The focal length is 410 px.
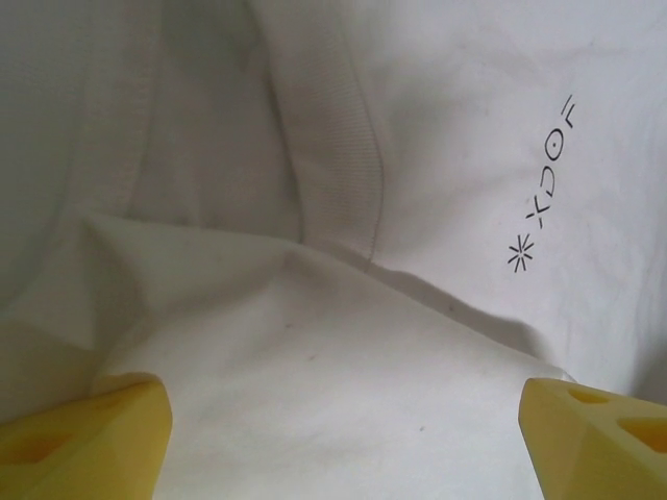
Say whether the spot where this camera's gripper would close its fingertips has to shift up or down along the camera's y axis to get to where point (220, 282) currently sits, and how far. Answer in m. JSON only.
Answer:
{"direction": "up", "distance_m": 0.027}

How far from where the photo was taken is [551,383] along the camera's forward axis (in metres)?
0.09

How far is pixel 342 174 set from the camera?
116 mm

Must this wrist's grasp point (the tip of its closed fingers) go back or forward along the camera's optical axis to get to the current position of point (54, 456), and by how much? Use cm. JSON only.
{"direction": "back", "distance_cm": 3.1}

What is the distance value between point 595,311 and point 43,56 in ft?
0.89

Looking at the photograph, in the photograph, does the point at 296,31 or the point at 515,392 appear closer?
the point at 296,31

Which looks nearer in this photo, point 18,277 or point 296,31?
point 18,277

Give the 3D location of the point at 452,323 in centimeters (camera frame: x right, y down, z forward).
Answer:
(4.2, 2.7, 14.8)

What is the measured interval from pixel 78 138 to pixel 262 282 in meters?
0.05

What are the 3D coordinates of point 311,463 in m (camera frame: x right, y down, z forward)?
(-0.008, 0.066, 0.125)

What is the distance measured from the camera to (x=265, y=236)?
10.3 cm

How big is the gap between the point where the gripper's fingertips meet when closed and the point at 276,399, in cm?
2.6

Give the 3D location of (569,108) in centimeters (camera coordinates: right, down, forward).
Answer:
(10.5, -6.4, 18.1)

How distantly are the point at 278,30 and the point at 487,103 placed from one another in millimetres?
82

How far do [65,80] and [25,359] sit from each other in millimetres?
56

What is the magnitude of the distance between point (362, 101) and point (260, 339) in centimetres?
7.1

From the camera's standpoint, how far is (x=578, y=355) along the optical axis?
0.762ft

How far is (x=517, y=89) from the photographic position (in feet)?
0.51

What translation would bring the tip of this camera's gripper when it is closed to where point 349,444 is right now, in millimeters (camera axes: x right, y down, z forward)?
(2, 29, 38)

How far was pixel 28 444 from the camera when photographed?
7.1 cm

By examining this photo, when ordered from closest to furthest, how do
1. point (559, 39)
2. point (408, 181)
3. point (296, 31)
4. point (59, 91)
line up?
1. point (59, 91)
2. point (296, 31)
3. point (408, 181)
4. point (559, 39)

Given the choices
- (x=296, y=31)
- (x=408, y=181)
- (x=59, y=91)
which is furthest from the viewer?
(x=408, y=181)

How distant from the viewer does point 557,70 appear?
0.17 meters

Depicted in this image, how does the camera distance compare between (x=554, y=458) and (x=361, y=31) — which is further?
(x=361, y=31)

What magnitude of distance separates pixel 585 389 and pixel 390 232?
0.225 feet

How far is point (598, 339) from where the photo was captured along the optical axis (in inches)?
9.66

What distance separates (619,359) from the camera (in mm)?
271
